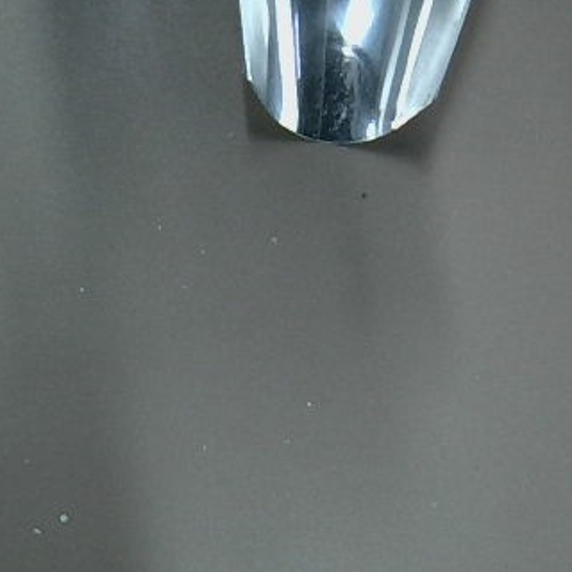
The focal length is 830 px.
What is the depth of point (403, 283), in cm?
31.4
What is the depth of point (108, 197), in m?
0.310
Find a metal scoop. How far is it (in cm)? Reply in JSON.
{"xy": [347, 38], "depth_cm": 29.4}
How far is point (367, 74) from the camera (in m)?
0.296
